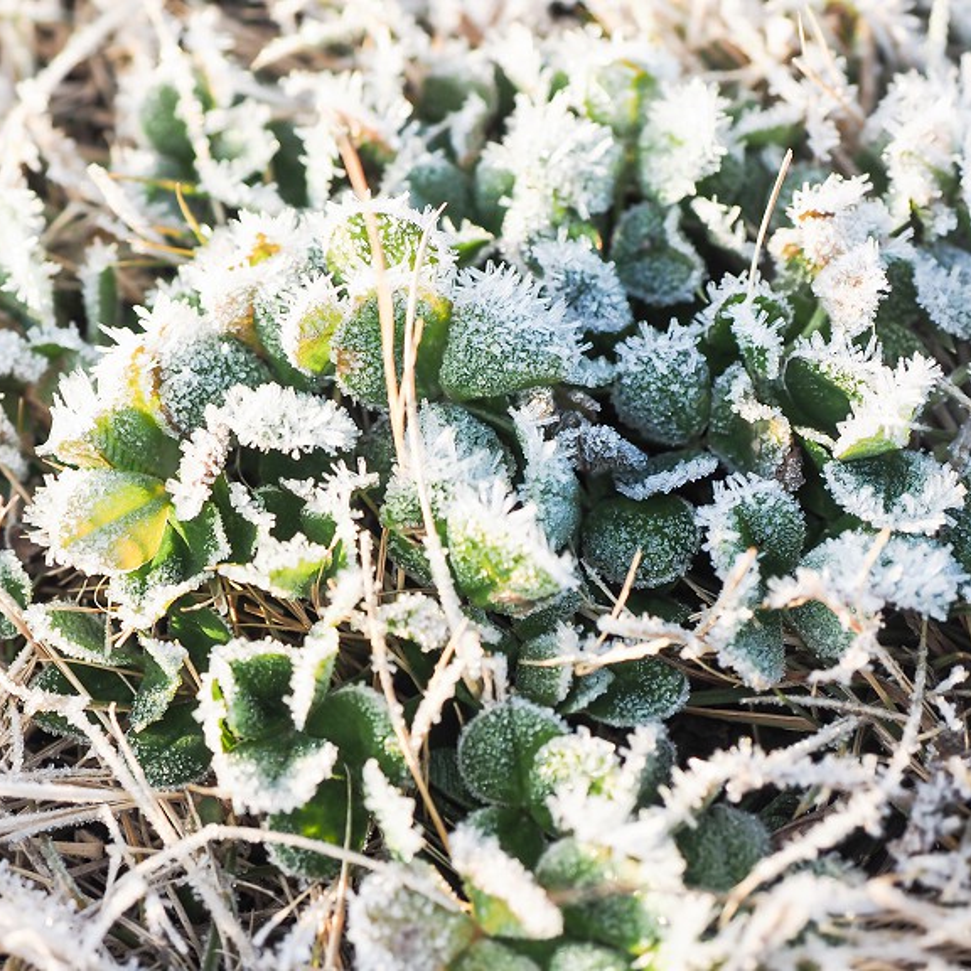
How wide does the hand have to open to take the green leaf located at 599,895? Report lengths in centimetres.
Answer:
around 1.0 centimetres
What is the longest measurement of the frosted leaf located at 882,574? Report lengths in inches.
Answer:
around 0.9 inches
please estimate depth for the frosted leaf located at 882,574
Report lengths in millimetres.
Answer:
around 195 millimetres
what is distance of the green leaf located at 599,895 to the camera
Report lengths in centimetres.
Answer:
around 18.0 centimetres
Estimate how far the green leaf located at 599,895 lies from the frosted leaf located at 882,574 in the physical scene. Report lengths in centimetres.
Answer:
around 5.0 centimetres
